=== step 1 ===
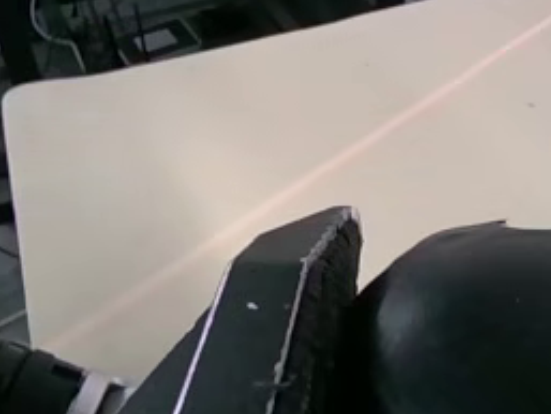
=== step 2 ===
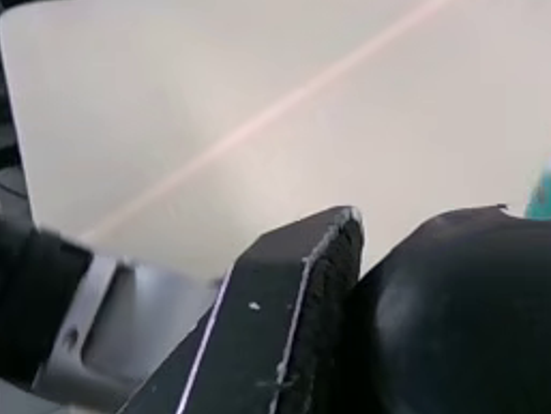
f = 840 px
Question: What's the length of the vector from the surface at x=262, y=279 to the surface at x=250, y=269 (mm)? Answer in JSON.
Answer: {"answer_mm": 2}

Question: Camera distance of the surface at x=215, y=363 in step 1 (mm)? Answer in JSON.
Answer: {"answer_mm": 68}

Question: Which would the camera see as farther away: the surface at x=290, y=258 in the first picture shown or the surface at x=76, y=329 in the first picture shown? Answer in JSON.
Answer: {"answer": "surface at x=76, y=329 in the first picture shown"}

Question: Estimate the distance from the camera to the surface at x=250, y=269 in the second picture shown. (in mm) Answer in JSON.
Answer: {"answer_mm": 78}

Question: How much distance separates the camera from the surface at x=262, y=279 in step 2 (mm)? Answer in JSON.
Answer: {"answer_mm": 76}

